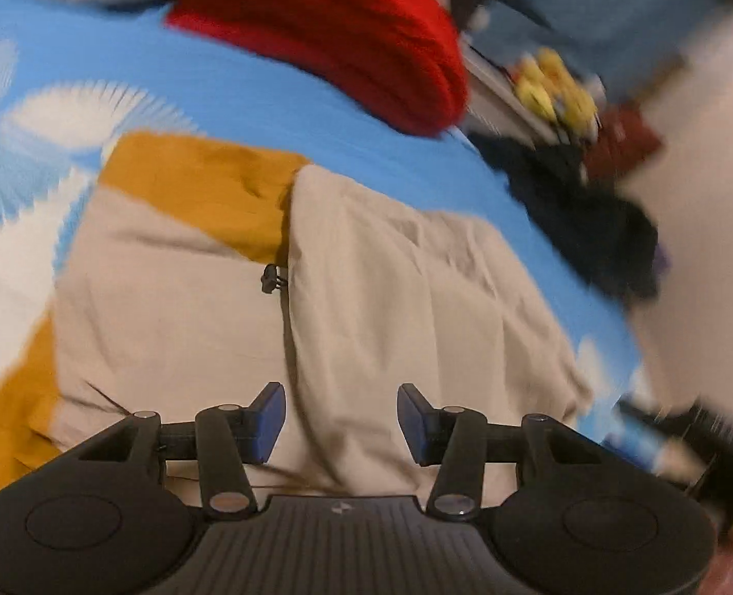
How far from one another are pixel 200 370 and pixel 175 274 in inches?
2.64

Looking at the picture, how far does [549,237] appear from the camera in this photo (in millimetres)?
839

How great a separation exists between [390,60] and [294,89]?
16.7 cm

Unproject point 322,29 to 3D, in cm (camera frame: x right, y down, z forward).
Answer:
(-6.4, -42.6, 49.2)

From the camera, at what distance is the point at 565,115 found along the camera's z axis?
1.164 metres

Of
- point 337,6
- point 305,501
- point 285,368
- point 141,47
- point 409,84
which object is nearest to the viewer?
point 305,501

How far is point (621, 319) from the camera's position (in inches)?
36.07

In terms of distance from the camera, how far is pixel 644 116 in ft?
3.940

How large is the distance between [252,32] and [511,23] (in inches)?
59.88

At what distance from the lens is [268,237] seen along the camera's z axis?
0.282m

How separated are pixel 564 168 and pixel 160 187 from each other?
992mm

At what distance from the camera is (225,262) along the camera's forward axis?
0.260 meters

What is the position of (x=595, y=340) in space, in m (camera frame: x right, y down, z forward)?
(0.484, 0.089, 0.695)

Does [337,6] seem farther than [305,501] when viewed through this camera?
Yes

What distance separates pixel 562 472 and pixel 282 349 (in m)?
0.216

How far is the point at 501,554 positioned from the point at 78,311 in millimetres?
230

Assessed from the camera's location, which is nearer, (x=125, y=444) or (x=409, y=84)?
(x=125, y=444)

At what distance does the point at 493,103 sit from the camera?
1.074 meters

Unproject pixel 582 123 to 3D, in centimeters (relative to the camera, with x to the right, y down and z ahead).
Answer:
(82.3, -65.5, 116.4)

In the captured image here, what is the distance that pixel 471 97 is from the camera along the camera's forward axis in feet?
3.479

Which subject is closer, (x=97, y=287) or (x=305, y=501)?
(x=305, y=501)

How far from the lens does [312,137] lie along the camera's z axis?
474mm

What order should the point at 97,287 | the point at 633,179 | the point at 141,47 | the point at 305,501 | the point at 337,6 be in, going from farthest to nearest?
the point at 633,179, the point at 337,6, the point at 141,47, the point at 97,287, the point at 305,501
